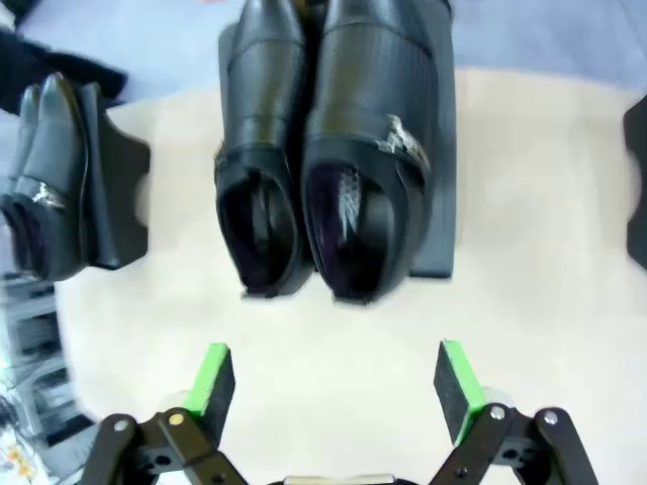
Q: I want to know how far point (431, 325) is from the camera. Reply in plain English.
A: 37.8 centimetres.
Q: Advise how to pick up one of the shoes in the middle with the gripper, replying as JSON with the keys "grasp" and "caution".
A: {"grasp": "Close the fingers gently around the heel end of one shoe", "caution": "Avoid scraping the shiny surface or catching the metal trim"}
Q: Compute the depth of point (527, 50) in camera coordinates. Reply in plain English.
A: Roughly 102.5 centimetres from the viewpoint.
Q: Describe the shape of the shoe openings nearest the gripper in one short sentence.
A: The openings are rounded and roughly oval.
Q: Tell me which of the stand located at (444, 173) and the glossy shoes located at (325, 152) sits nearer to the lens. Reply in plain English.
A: Should be the glossy shoes.
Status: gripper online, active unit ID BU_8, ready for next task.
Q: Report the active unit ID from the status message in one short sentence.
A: The active unit ID is BU_8.
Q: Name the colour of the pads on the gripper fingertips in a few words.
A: Bright green
